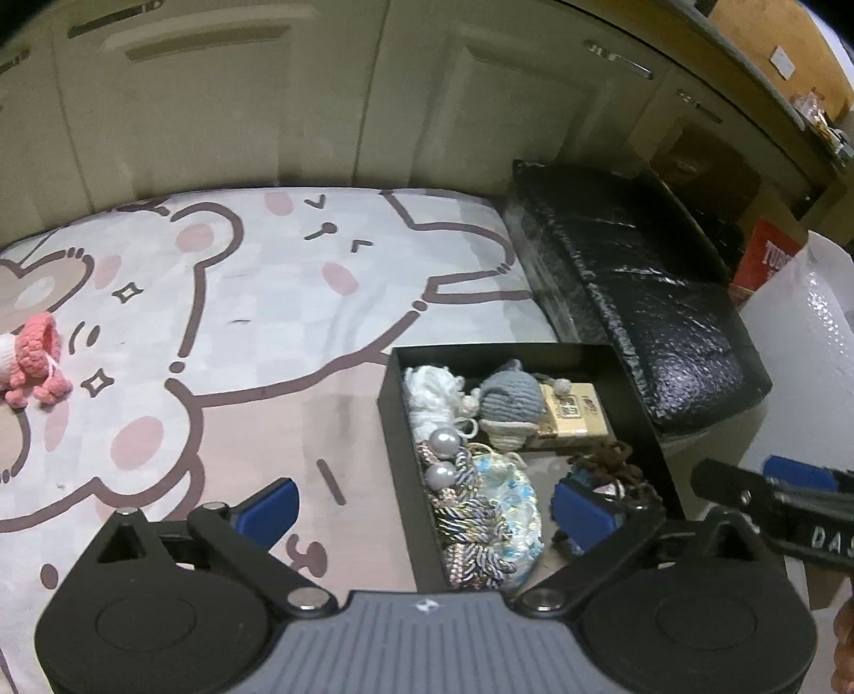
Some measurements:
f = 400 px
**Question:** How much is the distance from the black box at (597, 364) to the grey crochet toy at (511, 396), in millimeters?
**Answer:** 118 millimeters

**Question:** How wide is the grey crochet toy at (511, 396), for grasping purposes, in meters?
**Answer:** 0.053 meters

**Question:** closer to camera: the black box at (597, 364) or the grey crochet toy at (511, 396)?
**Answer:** the grey crochet toy

